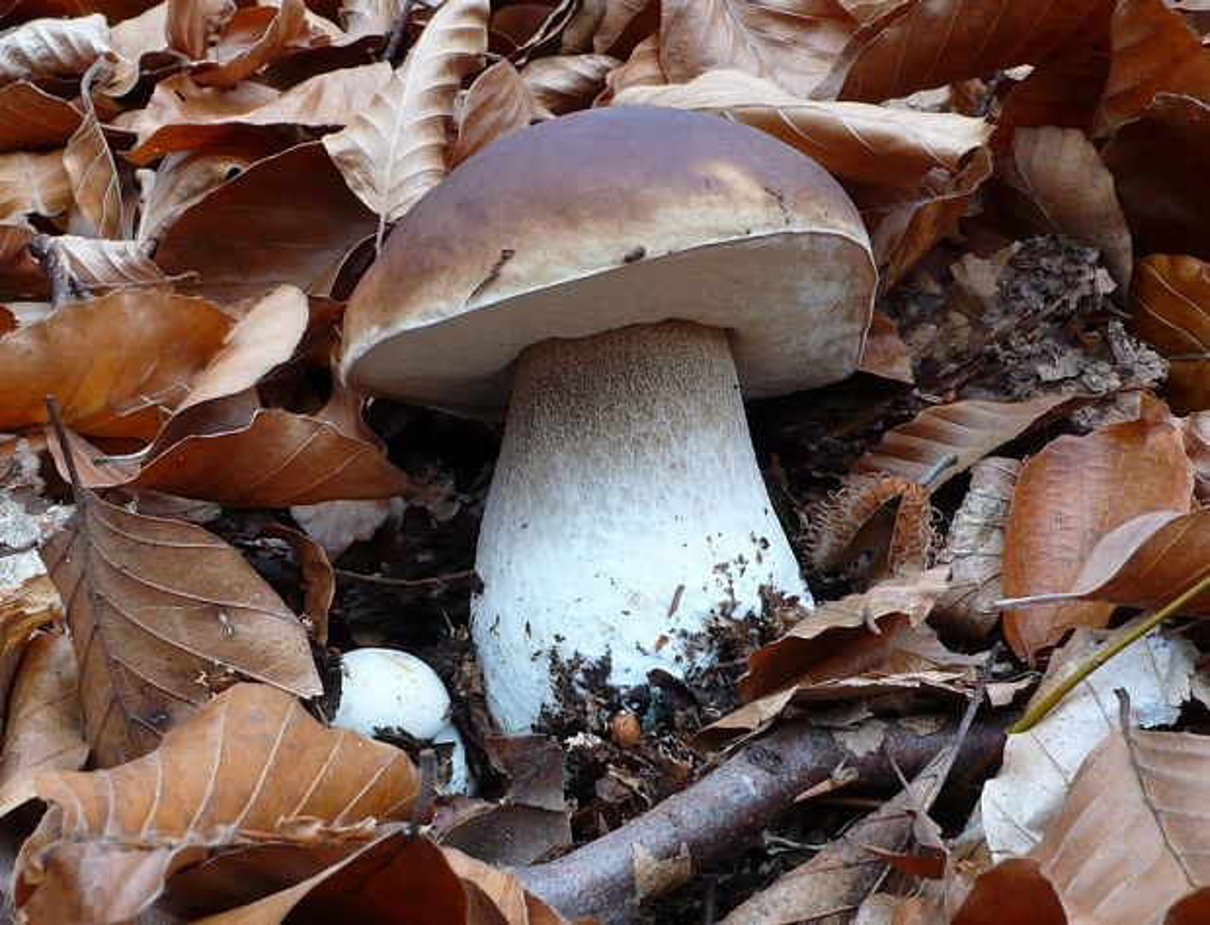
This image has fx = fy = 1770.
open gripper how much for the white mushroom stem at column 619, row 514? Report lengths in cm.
7.3 cm
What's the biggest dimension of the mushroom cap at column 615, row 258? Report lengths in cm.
10.3 cm
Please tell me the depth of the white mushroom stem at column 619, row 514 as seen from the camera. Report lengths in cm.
38.8 cm
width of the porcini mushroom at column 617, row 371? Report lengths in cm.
11.0 cm
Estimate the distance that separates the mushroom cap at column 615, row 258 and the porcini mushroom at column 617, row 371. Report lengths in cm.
6.2 cm
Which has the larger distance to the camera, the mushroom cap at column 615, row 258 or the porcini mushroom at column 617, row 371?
the porcini mushroom
